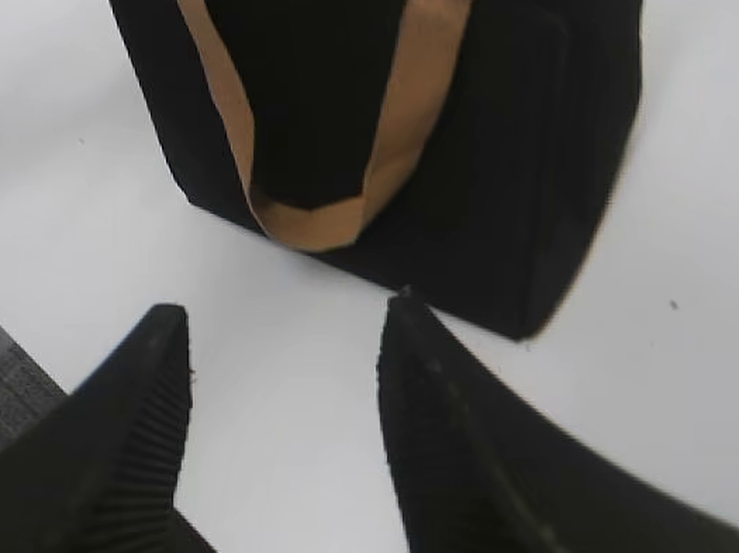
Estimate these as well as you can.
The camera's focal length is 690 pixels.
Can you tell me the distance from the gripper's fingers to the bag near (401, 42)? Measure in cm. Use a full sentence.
The distance from the fingertips to the bag near (401, 42) is 19.6 cm.

